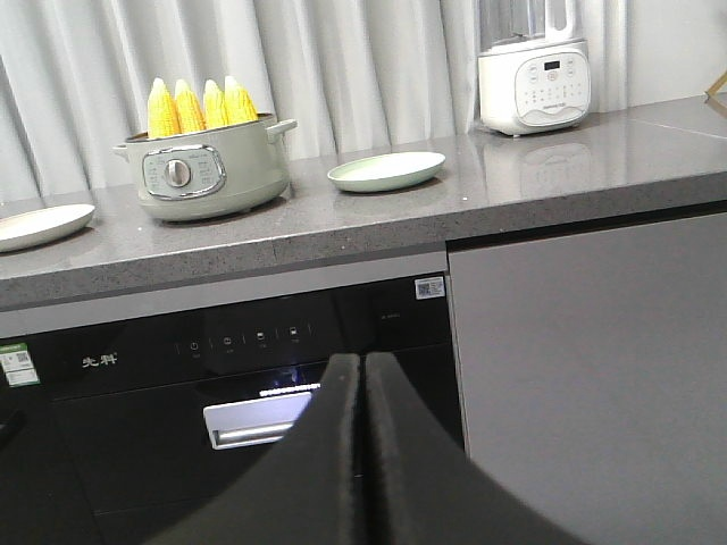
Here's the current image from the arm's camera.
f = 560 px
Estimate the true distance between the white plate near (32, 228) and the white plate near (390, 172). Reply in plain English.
Just about 63.0 cm.
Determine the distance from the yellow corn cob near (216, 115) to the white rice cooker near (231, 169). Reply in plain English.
About 19.1 cm.
